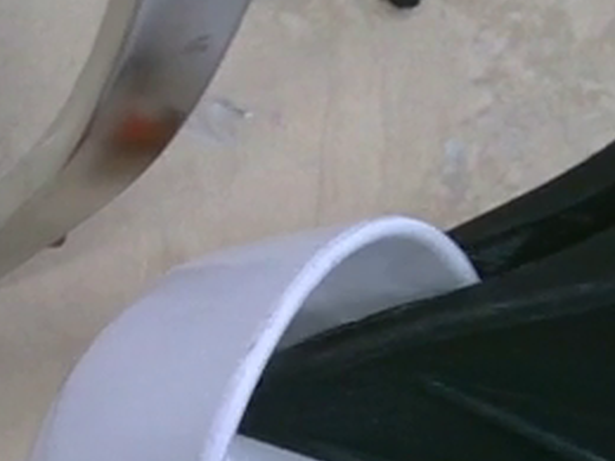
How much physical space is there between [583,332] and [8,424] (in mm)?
185

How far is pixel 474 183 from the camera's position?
1.392 feet

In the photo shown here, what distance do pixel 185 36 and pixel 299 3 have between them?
233 mm

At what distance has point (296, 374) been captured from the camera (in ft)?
0.590

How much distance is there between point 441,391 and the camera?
0.580 feet

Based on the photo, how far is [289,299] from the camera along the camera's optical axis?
0.136 metres

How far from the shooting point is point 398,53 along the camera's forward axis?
41.7 cm

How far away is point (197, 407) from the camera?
0.127m

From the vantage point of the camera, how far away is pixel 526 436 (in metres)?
0.178

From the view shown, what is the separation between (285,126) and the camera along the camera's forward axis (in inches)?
14.84

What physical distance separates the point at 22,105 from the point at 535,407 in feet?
0.669

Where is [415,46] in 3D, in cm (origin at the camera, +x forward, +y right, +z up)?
(42.2, 4.0, 7.1)

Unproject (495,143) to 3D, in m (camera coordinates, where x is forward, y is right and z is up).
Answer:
(0.436, 0.074, 0.034)

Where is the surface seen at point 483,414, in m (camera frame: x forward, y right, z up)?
(0.177, 0.030, -0.032)

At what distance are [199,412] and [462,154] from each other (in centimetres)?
31.1

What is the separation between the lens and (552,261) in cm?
17.2

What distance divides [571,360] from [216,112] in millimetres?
213
